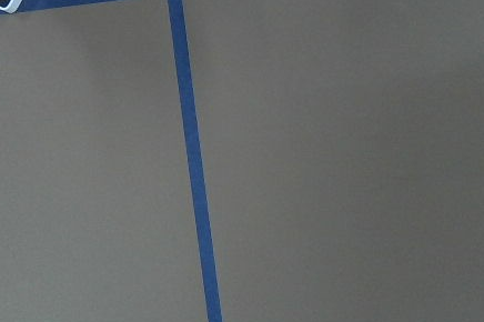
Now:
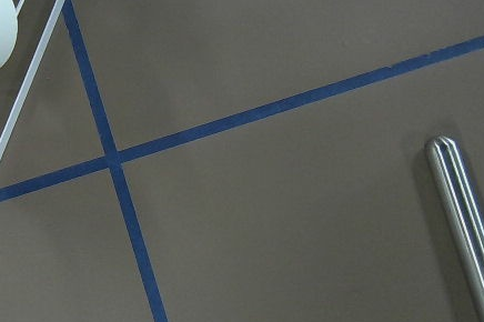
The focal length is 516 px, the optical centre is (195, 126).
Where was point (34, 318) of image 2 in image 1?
[59, 144]
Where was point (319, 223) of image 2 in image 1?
[388, 101]
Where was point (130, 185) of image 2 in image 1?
[187, 19]
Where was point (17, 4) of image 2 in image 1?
out of view
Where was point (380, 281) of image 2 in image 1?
[438, 174]
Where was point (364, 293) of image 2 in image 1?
[418, 183]
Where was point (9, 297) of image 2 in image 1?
[34, 116]
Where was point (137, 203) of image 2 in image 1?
[191, 41]
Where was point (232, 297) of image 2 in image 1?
[277, 161]
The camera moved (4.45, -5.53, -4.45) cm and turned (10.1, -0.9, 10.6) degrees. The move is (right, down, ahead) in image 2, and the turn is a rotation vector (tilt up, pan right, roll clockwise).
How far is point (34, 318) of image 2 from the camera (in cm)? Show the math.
Match in image 1: (59, 144)
Lens distortion: small
Corrected for the turn = (59, 144) rotated by (-10.1, 0.9, -10.6) degrees = (78, 261)
Parallax in y = 261 - 318 = -57 px
Pixels from centre = 261 - 126 = 135 px
Depth = (focal length × move down - pixels from centre × move ahead) / parallax = (516 × (-5.53) - 135 × (-4.45)) / (-57) = (-2853.48 - (-600.75)) / (-57) = -2252.73 / (-57) = 39.5 cm
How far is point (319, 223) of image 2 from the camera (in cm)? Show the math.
Match in image 1: (388, 101)
Lens distortion: small
Corrected for the turn = (388, 101) rotated by (-10.1, 0.9, -10.6) degrees = (398, 156)
Parallax in x = 398 - 319 = 79 px
Pixels from centre = 398 - 195 = 203 px
Depth = (focal length × move right - pixels from centre × move ahead) / parallax = (516 × 4.45 - 203 × (-4.45)) / 79 = (2296.2 - (-903.35)) / 79 = 3199.55 / 79 = 40.5 cm
